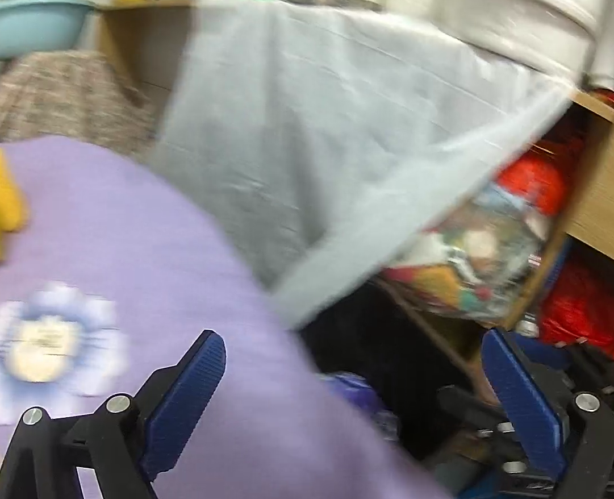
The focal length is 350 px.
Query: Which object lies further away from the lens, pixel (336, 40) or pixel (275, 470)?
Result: pixel (336, 40)
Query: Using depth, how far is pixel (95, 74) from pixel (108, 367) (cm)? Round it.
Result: 76 cm
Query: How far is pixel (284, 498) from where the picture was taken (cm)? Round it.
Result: 15 cm
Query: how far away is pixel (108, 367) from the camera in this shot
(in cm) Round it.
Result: 20 cm
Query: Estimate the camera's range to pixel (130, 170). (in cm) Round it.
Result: 37 cm
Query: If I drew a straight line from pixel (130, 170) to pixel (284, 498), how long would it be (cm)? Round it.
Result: 37 cm
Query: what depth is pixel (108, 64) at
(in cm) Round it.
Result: 67 cm
